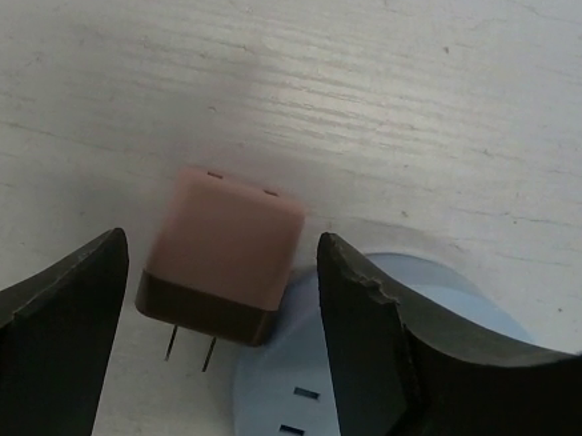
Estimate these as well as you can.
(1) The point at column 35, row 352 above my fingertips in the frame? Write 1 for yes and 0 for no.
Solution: 0.
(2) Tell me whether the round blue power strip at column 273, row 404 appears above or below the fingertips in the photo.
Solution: Below.
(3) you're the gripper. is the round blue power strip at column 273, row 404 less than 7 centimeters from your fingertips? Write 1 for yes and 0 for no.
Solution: 1
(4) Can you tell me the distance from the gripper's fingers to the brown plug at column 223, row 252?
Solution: 0.2 centimeters.
